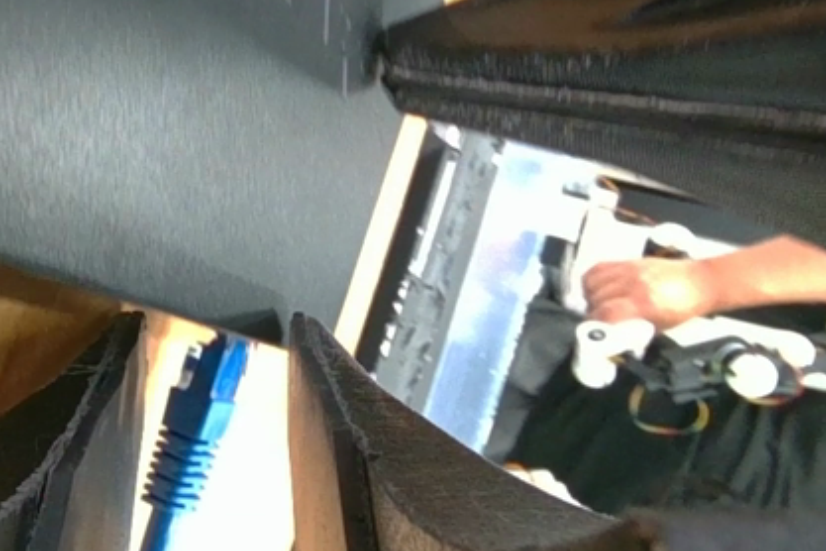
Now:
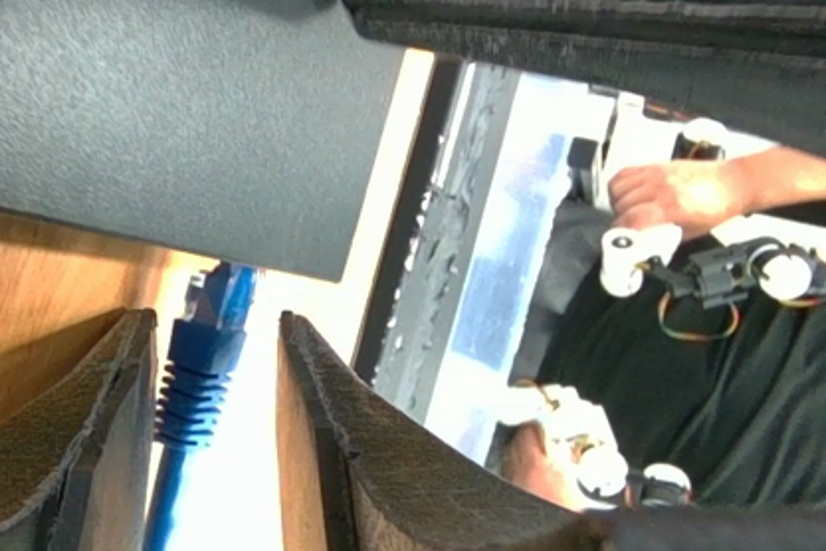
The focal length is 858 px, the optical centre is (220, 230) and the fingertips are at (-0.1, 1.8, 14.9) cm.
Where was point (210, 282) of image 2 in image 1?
[205, 355]
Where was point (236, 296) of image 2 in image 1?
[229, 368]
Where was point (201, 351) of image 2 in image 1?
[193, 418]
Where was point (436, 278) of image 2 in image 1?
[411, 365]
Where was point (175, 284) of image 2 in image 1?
[173, 353]
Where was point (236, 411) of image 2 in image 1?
[225, 473]
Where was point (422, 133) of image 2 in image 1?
[402, 226]
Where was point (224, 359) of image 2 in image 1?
[215, 427]
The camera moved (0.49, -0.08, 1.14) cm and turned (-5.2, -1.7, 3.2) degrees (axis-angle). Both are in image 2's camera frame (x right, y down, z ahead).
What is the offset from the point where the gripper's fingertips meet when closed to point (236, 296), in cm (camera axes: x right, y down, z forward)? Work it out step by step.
Same point in image 1: (229, 368)
Lens distortion: small
With the camera's turn undone = (229, 368) rotated by (5.2, 1.7, -3.2) degrees = (260, 288)
Shift in x = 260 - 236 = 24 px
Pixels from centre = 260 - 220 = 40 px
Depth = (focal length * move right - pixels from centre * move ahead) / shift = (858 * 0.49 - 40 * 1.14) / 24 = (420.42 - 45.6) / 24 = 374.82 / 24 = 15.6 cm
Right of the camera = (x - centre x) * depth / focal length = (236 - 220) * 15.6 / 858 = 0.3 cm
Down from the camera = (y - centre y) * depth / focal length = (296 - 230) * 15.6 / 858 = 1.2 cm
Offset = (right, down, depth) - fingertips = (0.3, 1.2, 15.6) - (-0.1, 1.8, 14.9) = (0.4, -0.6, 0.7) cm
Between the fingers? maybe
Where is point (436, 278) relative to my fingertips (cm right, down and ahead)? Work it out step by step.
Same point in image 1: (411, 365)
Lens distortion: small
With the camera's turn undone = (411, 365) rotated by (5.2, 1.7, -3.2) degrees = (441, 275)
Shift in x = 441 - 436 = 5 px, too small to triangulate
Depth: about 37.5 cm
Right of the camera = (x - centre x) * depth / focal length = (436 - 220) * 37.5 / 858 = 9.4 cm
Down from the camera = (y - centre y) * depth / focal length = (278 - 230) * 37.5 / 858 = 2.1 cm
Offset = (right, down, depth) - fingertips = (9.4, 2.1, 37.5) - (-0.1, 1.8, 14.9) = (9.5, 0.3, 22.6) cm
Between the fingers? no
